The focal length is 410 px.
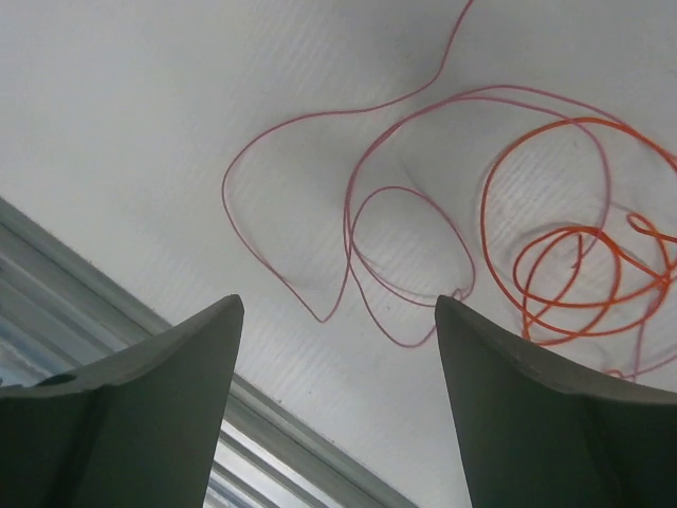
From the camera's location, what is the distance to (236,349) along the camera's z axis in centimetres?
14.2

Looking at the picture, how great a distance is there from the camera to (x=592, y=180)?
0.189m

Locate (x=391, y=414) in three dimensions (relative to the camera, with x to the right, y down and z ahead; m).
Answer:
(0.033, 0.096, 0.256)

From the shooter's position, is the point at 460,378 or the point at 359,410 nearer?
the point at 460,378

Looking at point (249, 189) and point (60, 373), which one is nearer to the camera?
point (249, 189)

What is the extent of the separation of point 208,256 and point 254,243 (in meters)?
0.031

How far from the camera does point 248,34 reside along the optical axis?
196 millimetres

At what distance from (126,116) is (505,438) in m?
0.233

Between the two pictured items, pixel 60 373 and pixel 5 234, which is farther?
pixel 60 373

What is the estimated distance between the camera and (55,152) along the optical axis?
9.40 inches

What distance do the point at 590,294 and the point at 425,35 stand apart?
149 mm

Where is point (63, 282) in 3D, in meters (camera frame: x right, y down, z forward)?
(-0.183, 0.015, 0.272)

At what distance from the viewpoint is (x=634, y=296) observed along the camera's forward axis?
0.203 m

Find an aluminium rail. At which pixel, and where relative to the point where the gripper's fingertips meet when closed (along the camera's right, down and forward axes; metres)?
[106, 307], offset (-0.154, 0.014, 0.123)

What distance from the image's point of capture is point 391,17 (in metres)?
0.182

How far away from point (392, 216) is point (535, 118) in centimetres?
7.9

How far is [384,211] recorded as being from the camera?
0.699 ft

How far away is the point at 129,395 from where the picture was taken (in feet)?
0.232
